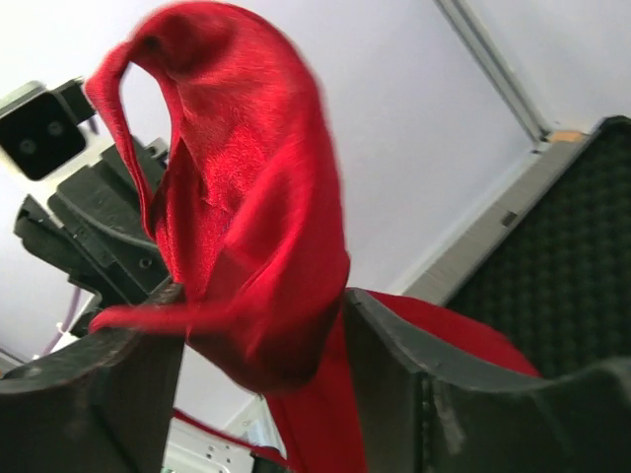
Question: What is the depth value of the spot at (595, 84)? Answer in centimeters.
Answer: 70.0 cm.

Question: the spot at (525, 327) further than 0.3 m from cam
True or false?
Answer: True.

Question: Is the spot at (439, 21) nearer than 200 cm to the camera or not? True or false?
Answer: True.

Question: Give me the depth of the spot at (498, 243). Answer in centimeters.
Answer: 51.7 cm.

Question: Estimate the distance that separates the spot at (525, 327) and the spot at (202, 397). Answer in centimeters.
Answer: 68.2 cm.

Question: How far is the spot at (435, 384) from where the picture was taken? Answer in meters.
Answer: 0.068 m.

